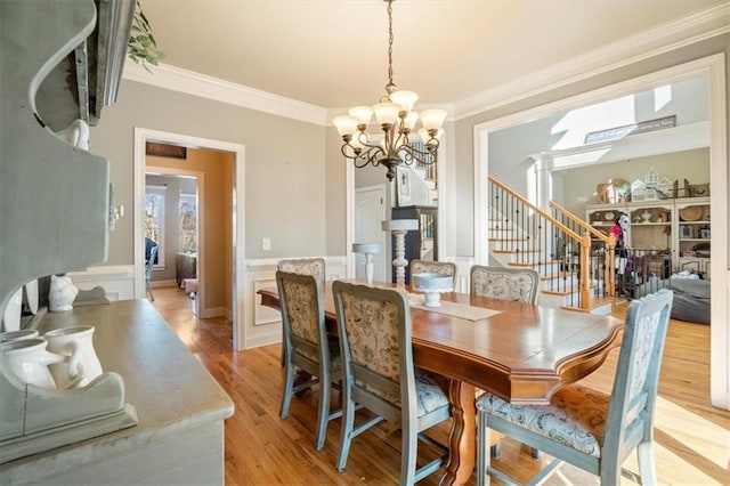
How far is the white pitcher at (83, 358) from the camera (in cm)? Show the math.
Edges: (67, 327), (79, 387)
True size ≈ 11.9 cm
Size in the image = √((79 − 67)² + (387 − 327)²) = 61 px
Focal length ≈ 370 px
Depth = focal length × true size ÷ size in the image = 370 × 11.9 ÷ 61 = 72.2 cm
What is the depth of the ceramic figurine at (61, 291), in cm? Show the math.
Edges: (63, 275), (63, 311)
True size ≈ 16.7 cm
Size in the image = 311 − 275 = 36 px
Depth = focal length × true size ÷ size in the image = 370 × 16.7 ÷ 36 = 171.6 cm
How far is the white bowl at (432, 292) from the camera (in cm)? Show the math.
Edges: (411, 283), (453, 283)
True size ≈ 24.4 cm
Size in the image = 453 − 411 = 42 px
Depth = focal length × true size ÷ size in the image = 370 × 24.4 ÷ 42 = 215.0 cm
